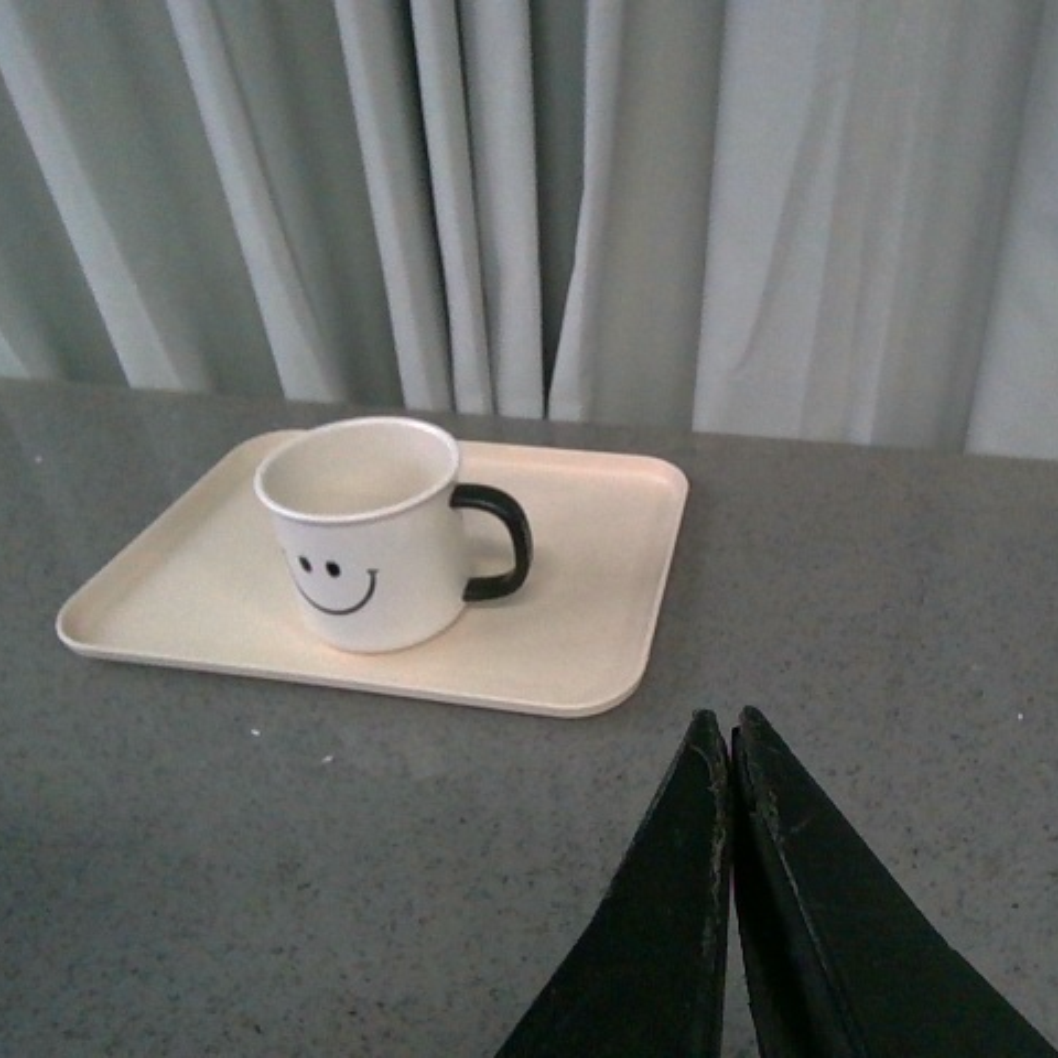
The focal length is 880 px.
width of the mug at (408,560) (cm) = 9.9
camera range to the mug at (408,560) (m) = 0.402
